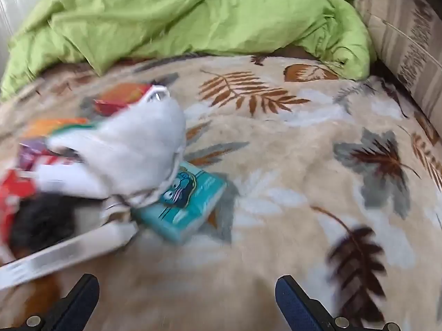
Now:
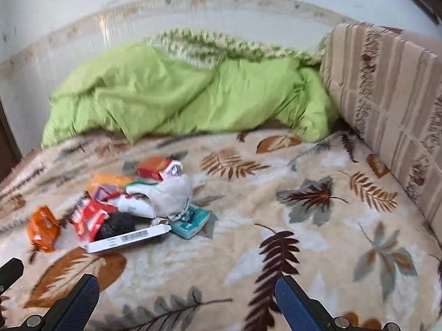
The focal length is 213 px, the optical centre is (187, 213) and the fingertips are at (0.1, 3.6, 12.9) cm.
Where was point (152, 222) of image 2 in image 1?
[103, 208]
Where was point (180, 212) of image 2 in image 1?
[158, 186]
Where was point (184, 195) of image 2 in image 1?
[164, 146]
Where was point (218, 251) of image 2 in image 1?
[243, 275]
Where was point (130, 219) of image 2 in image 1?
[58, 208]
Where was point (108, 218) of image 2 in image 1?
[18, 212]
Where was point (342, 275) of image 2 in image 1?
[428, 313]
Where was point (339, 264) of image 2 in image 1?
[426, 294]
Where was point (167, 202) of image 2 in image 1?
[123, 164]
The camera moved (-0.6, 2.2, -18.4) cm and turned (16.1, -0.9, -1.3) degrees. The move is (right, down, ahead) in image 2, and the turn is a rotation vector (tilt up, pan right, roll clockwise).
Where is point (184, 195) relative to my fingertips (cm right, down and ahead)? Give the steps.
Same point in image 1: (164, 146)
Lens distortion: small
Corrected for the turn = (164, 146) rotated by (-16.1, 0.9, 1.3) degrees = (169, 208)
Shift in x = 169 - 184 = -15 px
Pixels from centre = 169 - 187 = -18 px
Depth = (focal length * move right - pixels from centre * move ahead) / shift = (213 * (-0.6) - (-18) * (-18.4)) / (-15) = (-127.8 - 331.2) / (-15) = -459 / (-15) = 30.6 cm
Right of the camera = (x - centre x) * depth / focal length = (184 - 187) * 30.6 / 213 = -0.4 cm
Down from the camera = (y - centre y) * depth / focal length = (195 - 213) * 30.6 / 213 = -2.6 cm
Offset = (right, down, depth) - fingertips = (-0.4, -2.6, 30.6) - (0.1, 3.6, 12.9) = (-0.5, -6.2, 17.7) cm
Between the fingers? no
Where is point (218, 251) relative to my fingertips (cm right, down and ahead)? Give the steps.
Same point in image 1: (243, 275)
Lens distortion: small
Corrected for the turn = (243, 275) rotated by (-16.1, 0.9, 1.3) degrees = (252, 350)
Shift in y = 350 - 251 = 99 px
Pixels from centre = 350 - 213 = 137 px
Depth = (focal length * move down - pixels from centre * move ahead) / shift = (213 * 2.2 - 137 * (-18.4)) / 99 = (468.6 - (-2520.8)) / 99 = 2989.4 / 99 = 30.2 cm
Right of the camera = (x - centre x) * depth / focal length = (218 - 187) * 30.2 / 213 = 4.4 cm
Down from the camera = (y - centre y) * depth / focal length = (251 - 213) * 30.2 / 213 = 5.4 cm
Offset = (right, down, depth) - fingertips = (4.4, 5.4, 30.2) - (0.1, 3.6, 12.9) = (4.3, 1.8, 17.3) cm
Between the fingers? no
